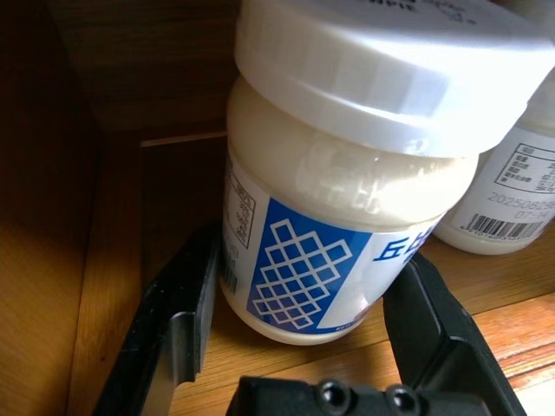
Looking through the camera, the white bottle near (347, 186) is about 6 cm away.
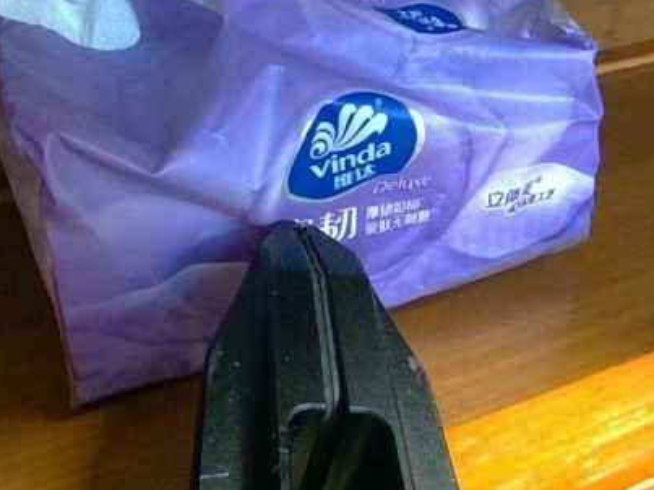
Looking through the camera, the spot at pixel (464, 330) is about 14 cm away.
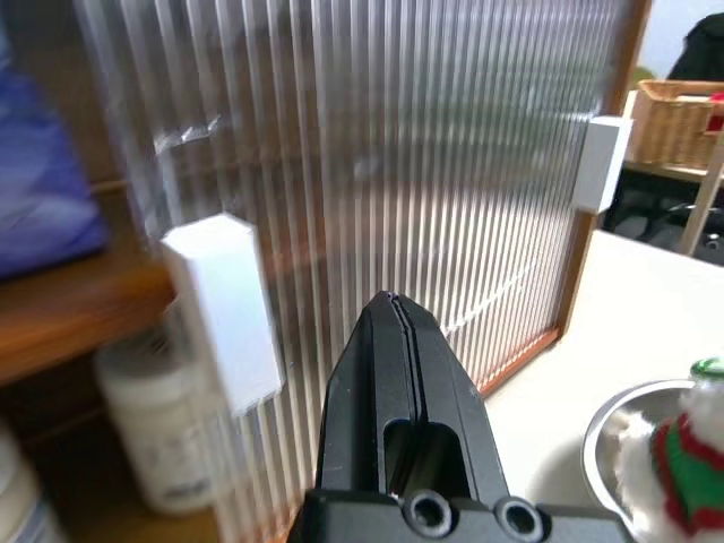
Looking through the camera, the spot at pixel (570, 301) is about 35 cm away.
